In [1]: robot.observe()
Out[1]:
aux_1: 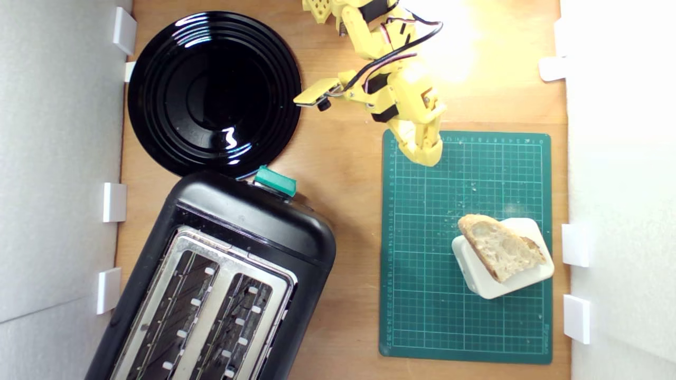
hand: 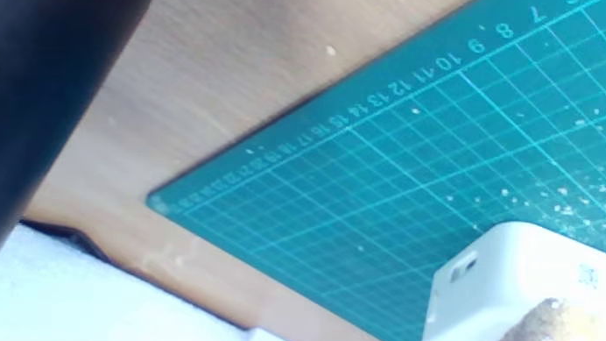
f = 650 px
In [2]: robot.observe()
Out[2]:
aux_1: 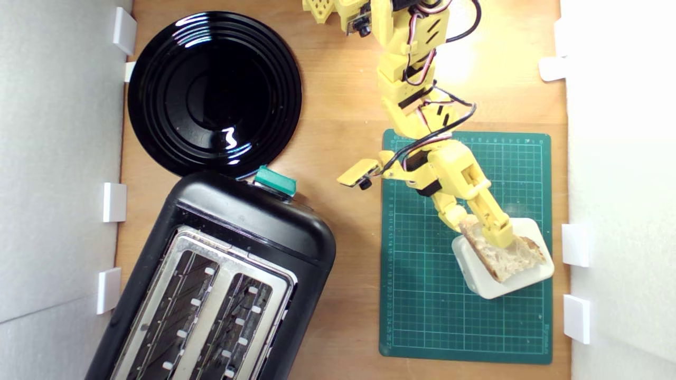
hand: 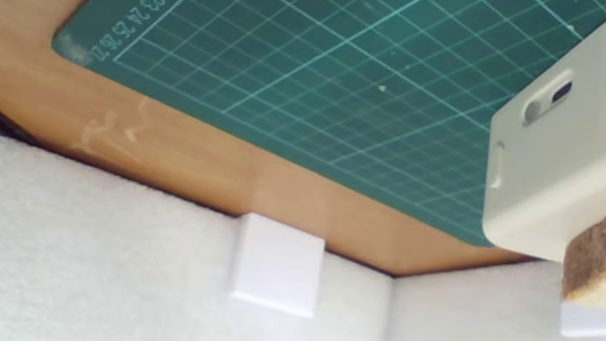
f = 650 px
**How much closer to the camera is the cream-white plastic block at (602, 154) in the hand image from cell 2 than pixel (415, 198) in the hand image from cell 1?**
16.3 cm

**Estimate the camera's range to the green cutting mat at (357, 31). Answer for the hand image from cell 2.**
26.7 cm

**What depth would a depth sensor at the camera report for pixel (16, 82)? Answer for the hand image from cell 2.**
37.2 cm

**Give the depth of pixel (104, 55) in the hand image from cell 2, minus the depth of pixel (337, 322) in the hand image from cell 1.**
-24.2 cm

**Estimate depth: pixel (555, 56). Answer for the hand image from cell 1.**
26.7 cm

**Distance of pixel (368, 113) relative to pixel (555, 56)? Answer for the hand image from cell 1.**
9.6 cm

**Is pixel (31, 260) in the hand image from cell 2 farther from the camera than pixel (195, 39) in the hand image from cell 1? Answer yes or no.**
yes

